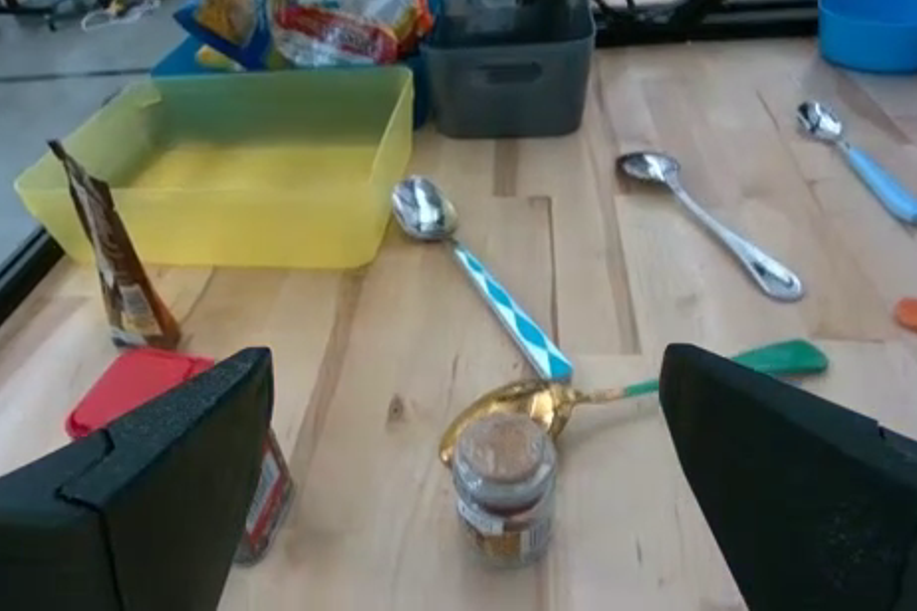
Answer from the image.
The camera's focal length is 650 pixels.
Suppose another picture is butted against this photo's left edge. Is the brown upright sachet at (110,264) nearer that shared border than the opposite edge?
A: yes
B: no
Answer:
A
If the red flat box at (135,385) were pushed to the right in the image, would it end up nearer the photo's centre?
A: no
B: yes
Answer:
B
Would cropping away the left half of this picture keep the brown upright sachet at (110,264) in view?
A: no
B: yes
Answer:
A
